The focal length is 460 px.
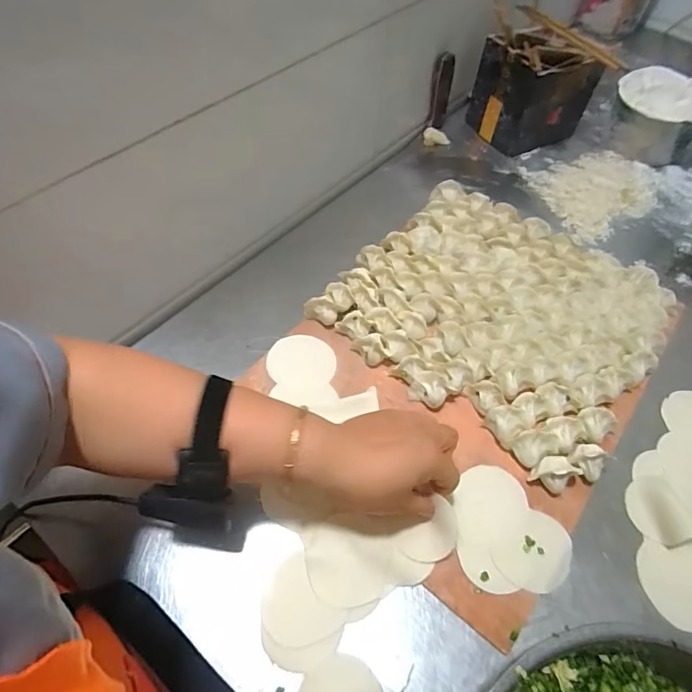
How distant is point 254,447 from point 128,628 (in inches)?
7.52

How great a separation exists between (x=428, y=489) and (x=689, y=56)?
47.62 inches

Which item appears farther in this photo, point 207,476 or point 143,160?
point 143,160

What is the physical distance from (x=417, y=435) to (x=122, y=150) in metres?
0.35

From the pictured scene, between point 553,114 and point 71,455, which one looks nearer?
point 71,455

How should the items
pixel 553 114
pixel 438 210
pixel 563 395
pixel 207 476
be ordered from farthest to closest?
pixel 553 114
pixel 438 210
pixel 563 395
pixel 207 476

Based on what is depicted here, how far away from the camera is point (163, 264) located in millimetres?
517

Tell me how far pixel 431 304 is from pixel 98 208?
35.9 centimetres

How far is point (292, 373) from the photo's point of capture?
514mm

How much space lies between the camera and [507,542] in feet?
1.41

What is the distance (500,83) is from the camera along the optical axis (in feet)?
2.31

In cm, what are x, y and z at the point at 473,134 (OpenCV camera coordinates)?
(22.0, -36.4, 79.0)

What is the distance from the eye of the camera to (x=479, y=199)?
64.6cm

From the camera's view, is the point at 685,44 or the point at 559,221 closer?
the point at 559,221

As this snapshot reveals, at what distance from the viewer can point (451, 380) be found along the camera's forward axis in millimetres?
489

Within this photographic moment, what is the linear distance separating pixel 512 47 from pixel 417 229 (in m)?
0.32

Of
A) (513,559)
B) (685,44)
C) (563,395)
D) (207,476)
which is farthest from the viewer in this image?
(685,44)

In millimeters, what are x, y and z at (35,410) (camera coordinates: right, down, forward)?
(-180, 38, 266)

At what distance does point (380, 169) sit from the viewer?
729mm

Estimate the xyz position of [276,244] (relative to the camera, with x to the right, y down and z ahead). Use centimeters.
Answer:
(-9.7, -14.2, 64.1)

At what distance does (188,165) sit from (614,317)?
0.51 metres

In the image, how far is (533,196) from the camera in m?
0.71

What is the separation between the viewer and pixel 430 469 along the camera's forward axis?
36.6 cm
